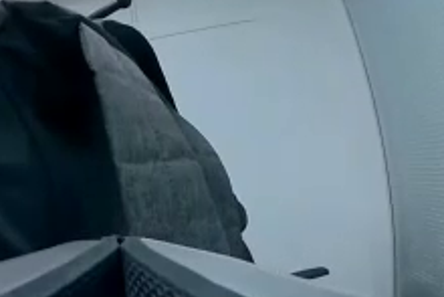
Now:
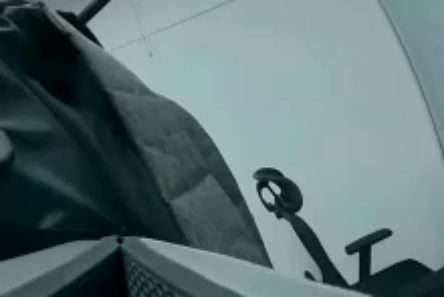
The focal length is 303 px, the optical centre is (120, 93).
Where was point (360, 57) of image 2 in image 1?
[332, 103]
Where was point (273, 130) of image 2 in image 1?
[237, 154]
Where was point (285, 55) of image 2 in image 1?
[263, 87]
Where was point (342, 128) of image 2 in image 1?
[302, 165]
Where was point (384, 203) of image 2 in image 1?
[328, 243]
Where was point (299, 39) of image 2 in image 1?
[280, 74]
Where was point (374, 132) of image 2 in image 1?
[331, 175]
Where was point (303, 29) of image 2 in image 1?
[285, 66]
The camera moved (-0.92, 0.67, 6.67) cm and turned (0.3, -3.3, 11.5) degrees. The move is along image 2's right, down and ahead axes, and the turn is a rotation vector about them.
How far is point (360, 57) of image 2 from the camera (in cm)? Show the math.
In image 1: (332, 103)
Lens distortion: too large to triangulate
Estimated depth ~ 139.8 cm
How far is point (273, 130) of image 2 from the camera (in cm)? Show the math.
In image 1: (237, 154)
Lens distortion: too large to triangulate
Estimated depth ~ 159.5 cm
